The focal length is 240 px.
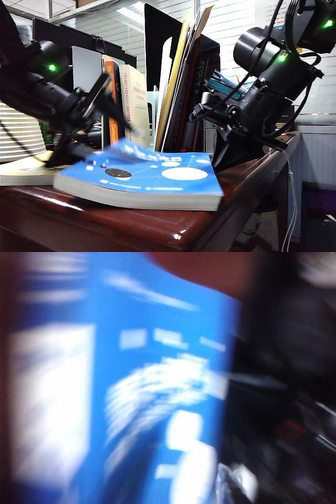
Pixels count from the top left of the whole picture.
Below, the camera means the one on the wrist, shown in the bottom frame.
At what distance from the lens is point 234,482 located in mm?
84

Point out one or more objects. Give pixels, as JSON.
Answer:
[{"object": "blue book", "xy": [152, 410]}]

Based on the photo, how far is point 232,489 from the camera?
8.1cm
